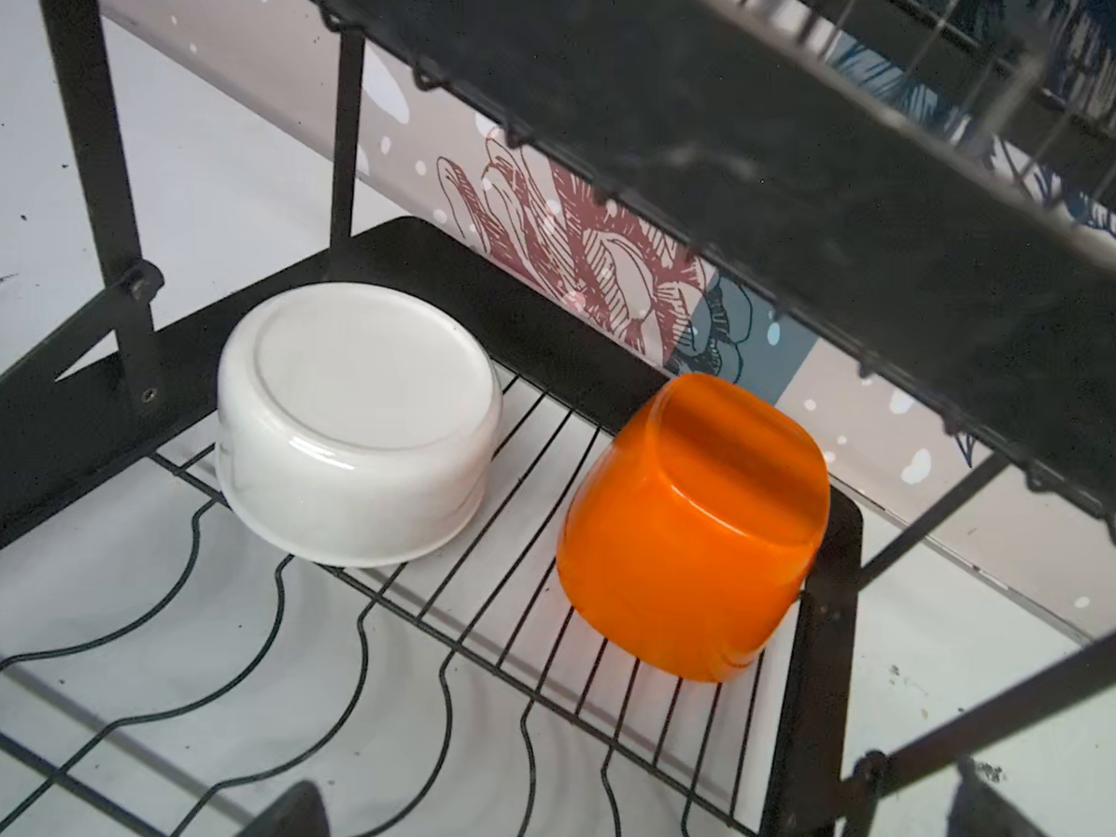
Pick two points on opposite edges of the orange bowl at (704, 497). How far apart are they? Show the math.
Physical size ≈ 11.9 cm
Edge pixels: (617, 645), (778, 411)
Apparent size = √((778 − 617)² + (645 − 411)²) = 284 px
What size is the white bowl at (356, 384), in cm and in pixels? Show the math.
Physical size ≈ 10.8 cm
Edge pixels: (359, 284), (359, 565)
Apparent size = 565 − 284 = 281 px
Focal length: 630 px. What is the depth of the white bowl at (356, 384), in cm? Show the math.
Depth = focal length × physical size / apparent size = 630 × 10.8 / 281 = 24.2 cm
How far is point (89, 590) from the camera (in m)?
0.23
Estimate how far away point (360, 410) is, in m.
0.23
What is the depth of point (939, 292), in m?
0.06
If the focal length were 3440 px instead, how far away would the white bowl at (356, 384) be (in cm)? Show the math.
Depth = focal length × physical size / apparent size = 3440 × 10.8 / 281 = 132.2 cm
